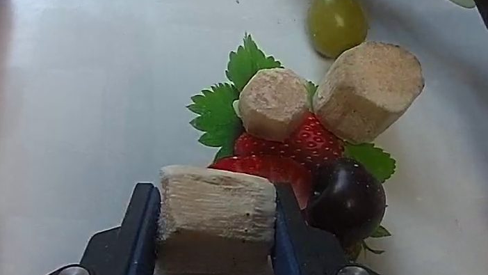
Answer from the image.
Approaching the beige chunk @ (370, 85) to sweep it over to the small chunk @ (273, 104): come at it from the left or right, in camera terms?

right

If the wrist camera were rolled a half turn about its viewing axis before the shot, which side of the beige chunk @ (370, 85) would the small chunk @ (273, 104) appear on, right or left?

right

